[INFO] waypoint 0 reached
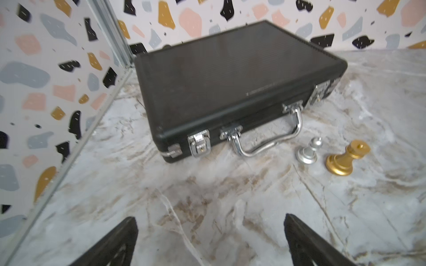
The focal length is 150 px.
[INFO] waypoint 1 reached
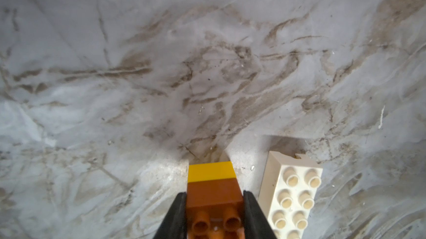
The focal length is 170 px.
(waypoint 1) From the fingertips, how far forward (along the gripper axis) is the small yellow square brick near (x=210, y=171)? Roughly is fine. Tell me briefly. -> Around 2 centimeters to go.
